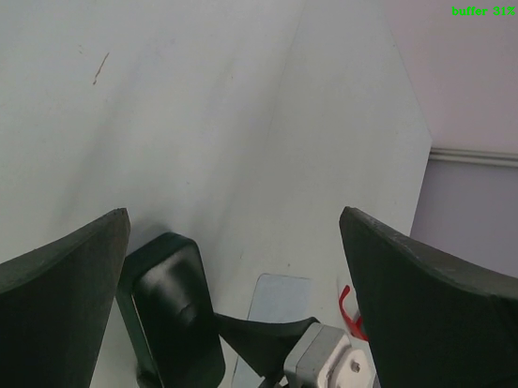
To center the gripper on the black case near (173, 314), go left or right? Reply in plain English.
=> From what I can see, left.
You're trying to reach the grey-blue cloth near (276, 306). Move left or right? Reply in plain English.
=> Right, that's it.
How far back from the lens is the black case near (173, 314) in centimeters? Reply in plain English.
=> Close to 29.1 centimeters.
